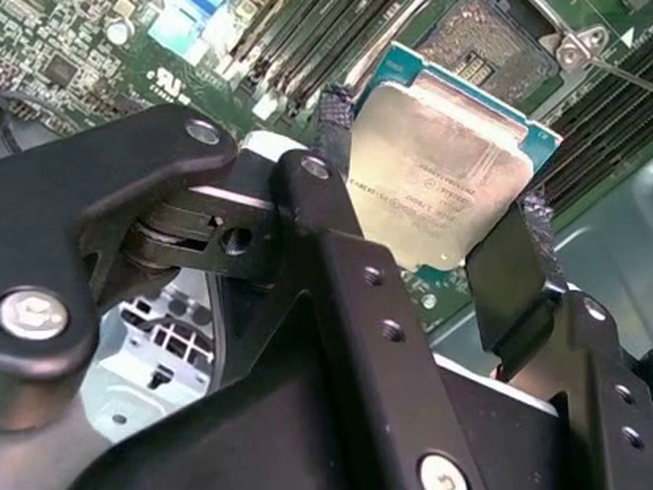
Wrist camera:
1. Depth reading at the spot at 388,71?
5.3 inches
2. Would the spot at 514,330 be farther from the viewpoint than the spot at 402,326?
yes
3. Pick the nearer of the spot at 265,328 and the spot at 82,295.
the spot at 82,295
